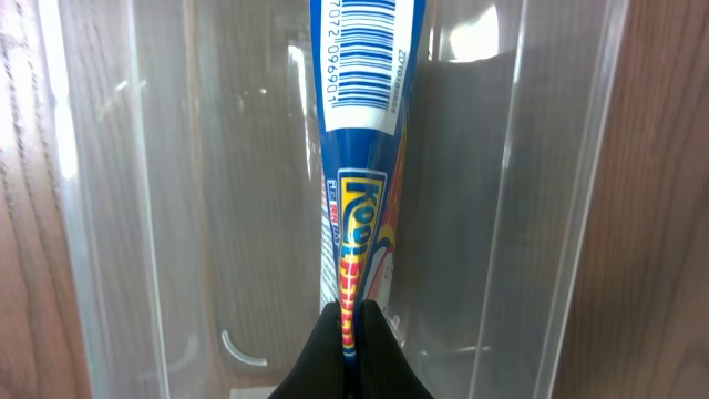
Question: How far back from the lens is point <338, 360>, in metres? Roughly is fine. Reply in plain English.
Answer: Point <338, 360> lies at roughly 0.07 m from the camera.

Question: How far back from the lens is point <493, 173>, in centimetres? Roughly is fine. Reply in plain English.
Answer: Seen from the camera, point <493, 173> lies at a depth of 21 cm.

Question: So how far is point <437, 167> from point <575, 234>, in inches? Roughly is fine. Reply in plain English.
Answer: The direct distance between point <437, 167> and point <575, 234> works out to 4 in.

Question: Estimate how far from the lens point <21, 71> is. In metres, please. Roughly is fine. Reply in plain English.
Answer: From the lens, point <21, 71> is about 0.15 m away.

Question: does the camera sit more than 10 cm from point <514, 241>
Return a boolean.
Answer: true

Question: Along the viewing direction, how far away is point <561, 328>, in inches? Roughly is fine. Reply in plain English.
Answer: Point <561, 328> sits 10 in from the camera.

